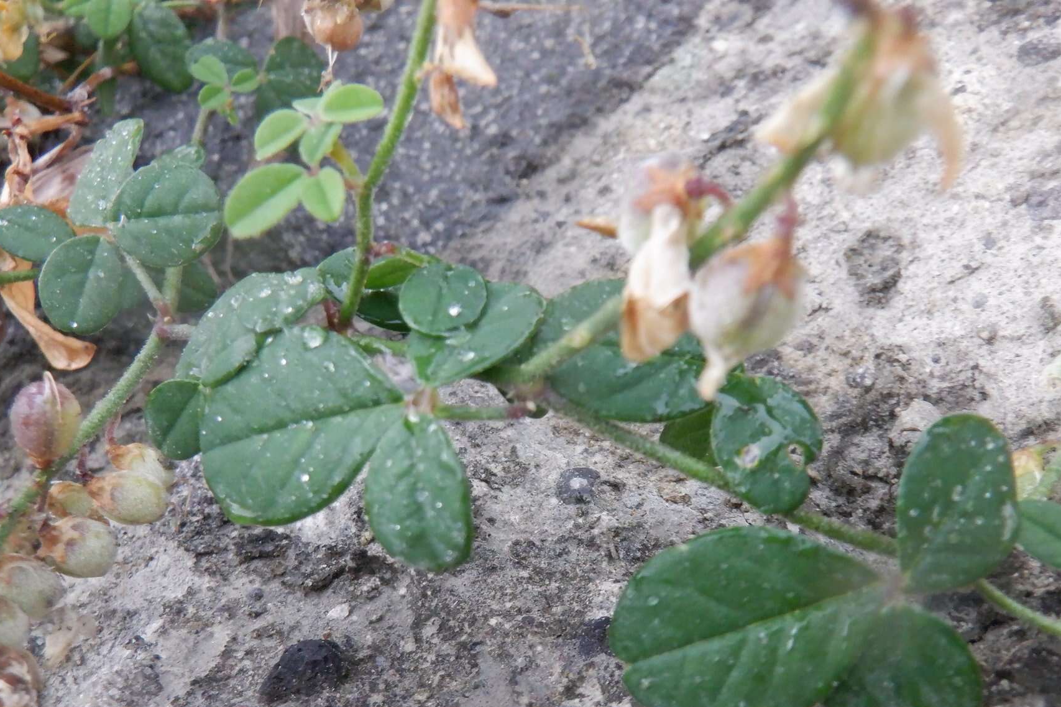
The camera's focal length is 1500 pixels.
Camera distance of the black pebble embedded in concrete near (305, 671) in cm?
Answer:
9.8
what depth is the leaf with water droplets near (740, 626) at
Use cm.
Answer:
8.4
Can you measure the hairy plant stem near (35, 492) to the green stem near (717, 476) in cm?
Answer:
4.4
